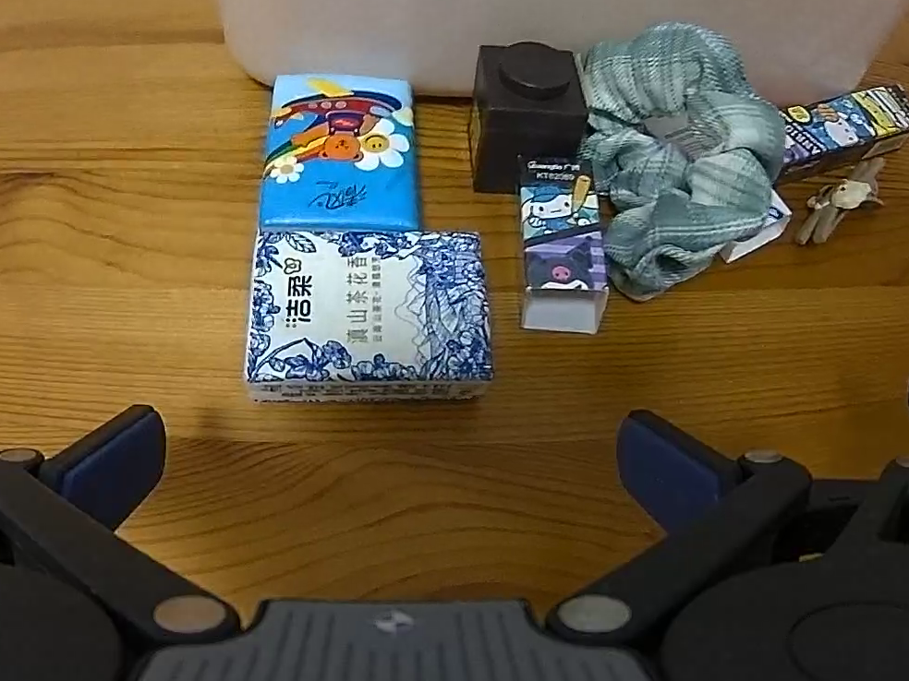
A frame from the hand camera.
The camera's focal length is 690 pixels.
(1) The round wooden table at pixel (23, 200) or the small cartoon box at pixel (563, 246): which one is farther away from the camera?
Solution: round wooden table
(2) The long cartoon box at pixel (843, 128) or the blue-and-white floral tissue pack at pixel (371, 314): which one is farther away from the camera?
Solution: long cartoon box
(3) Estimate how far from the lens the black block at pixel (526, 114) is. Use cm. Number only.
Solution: 20.2
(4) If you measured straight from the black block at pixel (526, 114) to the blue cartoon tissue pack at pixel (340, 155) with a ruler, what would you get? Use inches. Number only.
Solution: 2.3
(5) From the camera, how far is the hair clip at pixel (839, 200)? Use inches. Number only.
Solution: 8.5
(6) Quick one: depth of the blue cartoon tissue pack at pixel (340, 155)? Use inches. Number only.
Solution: 8.2
